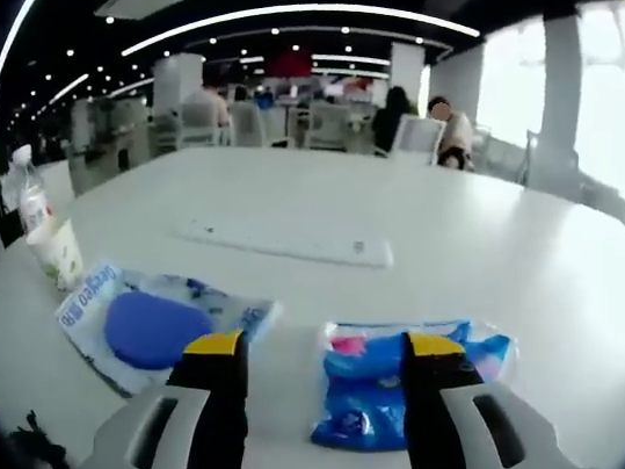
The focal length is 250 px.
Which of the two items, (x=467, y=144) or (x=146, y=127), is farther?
(x=146, y=127)

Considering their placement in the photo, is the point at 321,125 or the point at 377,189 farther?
the point at 321,125

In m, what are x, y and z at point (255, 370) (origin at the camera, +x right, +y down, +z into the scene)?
(-0.041, 0.097, 0.153)

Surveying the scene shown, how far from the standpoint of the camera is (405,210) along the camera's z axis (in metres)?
0.40

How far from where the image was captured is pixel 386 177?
58.0 centimetres

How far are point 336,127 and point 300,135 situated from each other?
0.42 metres

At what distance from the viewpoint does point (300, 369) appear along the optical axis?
0.512ft

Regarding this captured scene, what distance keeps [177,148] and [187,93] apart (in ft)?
8.54

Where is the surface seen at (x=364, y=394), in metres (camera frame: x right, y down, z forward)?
(0.029, 0.093, 0.118)

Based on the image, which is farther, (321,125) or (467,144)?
(321,125)

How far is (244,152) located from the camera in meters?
0.78

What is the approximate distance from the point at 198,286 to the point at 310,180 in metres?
0.36

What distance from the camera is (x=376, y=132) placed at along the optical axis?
2.04 meters

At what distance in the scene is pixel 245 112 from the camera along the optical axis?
2.05m

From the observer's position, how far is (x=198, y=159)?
696mm

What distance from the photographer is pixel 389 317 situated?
200mm

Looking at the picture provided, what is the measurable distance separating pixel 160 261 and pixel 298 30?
5.29 meters

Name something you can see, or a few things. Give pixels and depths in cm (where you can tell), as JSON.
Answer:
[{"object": "blue snack packet", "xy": [397, 392]}, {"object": "white desk", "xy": [434, 278], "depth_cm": 24.7}, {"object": "blue-pad pouch", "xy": [153, 326], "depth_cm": 15.8}]
